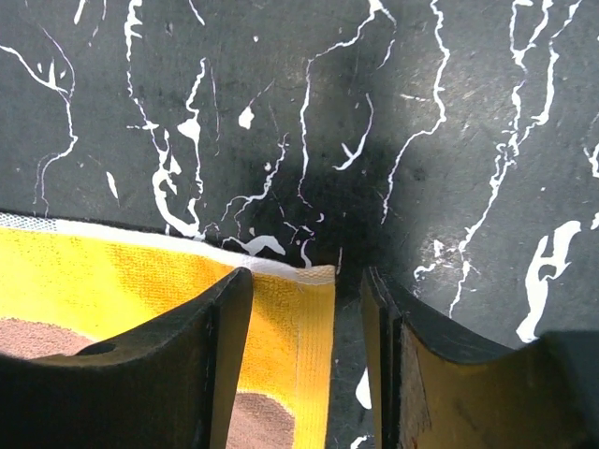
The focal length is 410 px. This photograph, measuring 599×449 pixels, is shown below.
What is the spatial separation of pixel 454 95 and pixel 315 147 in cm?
4.9

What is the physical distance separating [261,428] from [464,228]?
130 mm

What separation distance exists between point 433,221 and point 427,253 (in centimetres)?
1.3

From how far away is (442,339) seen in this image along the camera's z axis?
7.7 cm

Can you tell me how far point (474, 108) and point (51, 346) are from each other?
0.204 metres

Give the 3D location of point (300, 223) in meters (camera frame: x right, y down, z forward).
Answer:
(0.001, 0.000, 0.154)

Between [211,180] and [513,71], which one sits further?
[211,180]

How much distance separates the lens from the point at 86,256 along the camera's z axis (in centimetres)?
17.1

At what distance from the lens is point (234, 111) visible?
14.4 centimetres

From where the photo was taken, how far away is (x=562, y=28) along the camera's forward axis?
0.120 metres

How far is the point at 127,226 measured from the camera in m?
0.165

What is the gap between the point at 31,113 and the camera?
0.509 feet

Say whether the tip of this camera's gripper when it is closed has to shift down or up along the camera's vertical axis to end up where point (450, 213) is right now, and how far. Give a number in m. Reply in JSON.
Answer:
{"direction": "up", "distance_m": 0.023}

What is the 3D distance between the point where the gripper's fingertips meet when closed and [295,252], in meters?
0.012

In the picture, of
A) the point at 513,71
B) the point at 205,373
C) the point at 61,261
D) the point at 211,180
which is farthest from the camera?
the point at 61,261

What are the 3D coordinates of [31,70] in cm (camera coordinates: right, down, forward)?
(-9.5, -5.4, 15.0)

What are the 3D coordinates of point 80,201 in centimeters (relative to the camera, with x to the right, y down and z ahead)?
(-8.5, -0.9, 16.4)

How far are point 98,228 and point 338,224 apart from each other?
95mm

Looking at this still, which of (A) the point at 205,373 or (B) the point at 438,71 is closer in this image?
(A) the point at 205,373

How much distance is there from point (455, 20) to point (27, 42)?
0.145 metres

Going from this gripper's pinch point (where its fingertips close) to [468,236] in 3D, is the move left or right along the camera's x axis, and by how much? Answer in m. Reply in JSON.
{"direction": "right", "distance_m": 0.060}

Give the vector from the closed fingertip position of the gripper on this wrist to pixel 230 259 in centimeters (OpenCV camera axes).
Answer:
(-2.9, -0.5, 1.0)

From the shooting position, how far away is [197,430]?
0.289ft

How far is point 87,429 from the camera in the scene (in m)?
0.053

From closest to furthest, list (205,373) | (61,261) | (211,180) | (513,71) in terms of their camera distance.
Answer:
(205,373)
(513,71)
(211,180)
(61,261)

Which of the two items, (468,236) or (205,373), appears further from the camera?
(468,236)

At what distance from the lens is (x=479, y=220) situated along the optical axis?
0.469 feet
